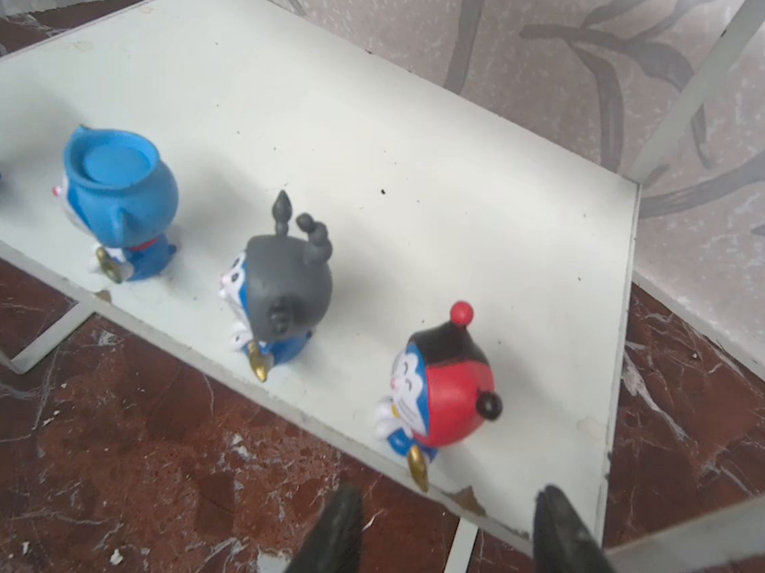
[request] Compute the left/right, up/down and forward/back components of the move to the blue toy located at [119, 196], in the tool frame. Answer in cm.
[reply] left: 8.7, up: 4.3, forward: 5.7
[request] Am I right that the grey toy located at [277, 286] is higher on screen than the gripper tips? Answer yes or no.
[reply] yes
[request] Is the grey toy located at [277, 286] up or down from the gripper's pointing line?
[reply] up
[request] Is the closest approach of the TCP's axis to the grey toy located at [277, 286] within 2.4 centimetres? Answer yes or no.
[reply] no
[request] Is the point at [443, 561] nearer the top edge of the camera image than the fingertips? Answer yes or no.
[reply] no
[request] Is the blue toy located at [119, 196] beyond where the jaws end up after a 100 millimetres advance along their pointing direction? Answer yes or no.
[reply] no
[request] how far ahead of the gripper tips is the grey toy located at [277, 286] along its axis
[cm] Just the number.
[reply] 4.2
